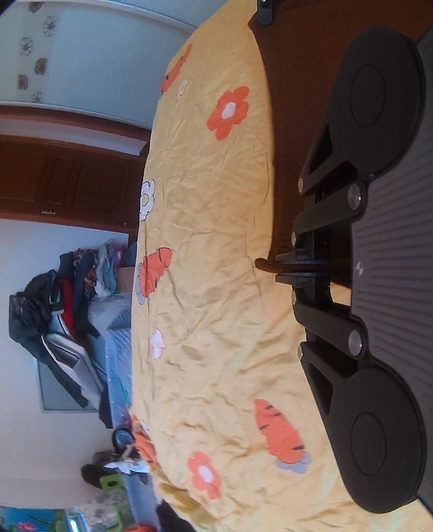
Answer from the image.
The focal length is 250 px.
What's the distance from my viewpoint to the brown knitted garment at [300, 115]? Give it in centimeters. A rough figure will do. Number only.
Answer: 21
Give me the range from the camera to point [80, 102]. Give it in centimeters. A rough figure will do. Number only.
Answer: 102
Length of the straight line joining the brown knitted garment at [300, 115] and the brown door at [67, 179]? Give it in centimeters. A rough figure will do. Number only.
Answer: 259
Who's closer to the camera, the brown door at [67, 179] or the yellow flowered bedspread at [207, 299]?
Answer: yellow flowered bedspread
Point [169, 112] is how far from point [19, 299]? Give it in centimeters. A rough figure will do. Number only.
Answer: 192
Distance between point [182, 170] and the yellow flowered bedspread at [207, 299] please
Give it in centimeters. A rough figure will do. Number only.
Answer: 25
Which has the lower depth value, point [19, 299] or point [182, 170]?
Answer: point [182, 170]
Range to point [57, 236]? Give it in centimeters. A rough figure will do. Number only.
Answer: 198
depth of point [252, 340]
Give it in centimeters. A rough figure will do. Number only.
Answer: 26
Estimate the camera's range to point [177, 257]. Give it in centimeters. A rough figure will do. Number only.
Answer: 41
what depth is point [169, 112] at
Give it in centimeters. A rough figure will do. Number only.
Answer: 52
